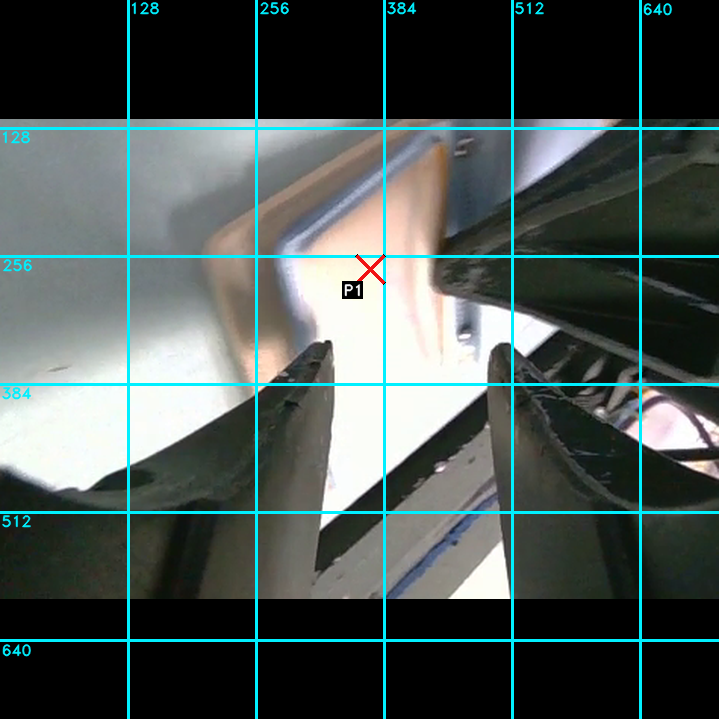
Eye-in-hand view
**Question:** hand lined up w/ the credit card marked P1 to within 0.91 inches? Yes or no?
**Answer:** yes

